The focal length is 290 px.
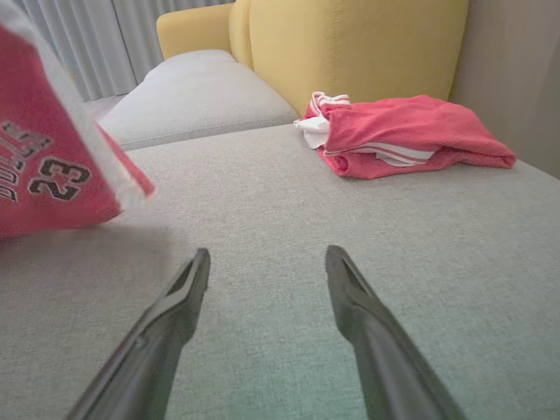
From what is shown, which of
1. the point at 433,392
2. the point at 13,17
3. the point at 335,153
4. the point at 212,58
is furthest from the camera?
the point at 212,58

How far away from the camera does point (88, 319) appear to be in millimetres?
180

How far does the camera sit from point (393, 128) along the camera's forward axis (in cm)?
28.8

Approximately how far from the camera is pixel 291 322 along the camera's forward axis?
178mm

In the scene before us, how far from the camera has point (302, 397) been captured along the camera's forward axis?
0.146m

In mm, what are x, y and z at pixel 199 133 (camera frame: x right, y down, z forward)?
(-187, -175, 669)

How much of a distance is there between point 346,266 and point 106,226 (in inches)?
9.47

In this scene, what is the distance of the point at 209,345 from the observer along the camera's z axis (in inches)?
6.58

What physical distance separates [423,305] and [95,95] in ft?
13.709

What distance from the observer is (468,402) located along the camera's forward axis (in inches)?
5.60

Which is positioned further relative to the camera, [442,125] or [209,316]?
[442,125]

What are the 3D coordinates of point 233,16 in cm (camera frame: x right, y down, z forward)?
(-31.5, -128.7, 197.5)

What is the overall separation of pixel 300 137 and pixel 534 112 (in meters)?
0.454

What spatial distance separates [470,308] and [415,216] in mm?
89

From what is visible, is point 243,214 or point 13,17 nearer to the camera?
point 13,17

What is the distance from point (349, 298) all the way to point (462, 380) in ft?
0.401

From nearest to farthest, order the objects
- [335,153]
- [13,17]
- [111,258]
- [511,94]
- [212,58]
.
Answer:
[13,17] → [111,258] → [335,153] → [511,94] → [212,58]

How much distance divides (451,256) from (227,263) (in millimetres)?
166

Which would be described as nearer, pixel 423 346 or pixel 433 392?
pixel 433 392

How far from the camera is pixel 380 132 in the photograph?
28.4cm

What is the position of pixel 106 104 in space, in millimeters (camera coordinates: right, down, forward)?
(-1832, -1112, 2992)

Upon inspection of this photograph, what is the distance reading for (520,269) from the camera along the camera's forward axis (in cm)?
20.5

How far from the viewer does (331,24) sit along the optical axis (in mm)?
580
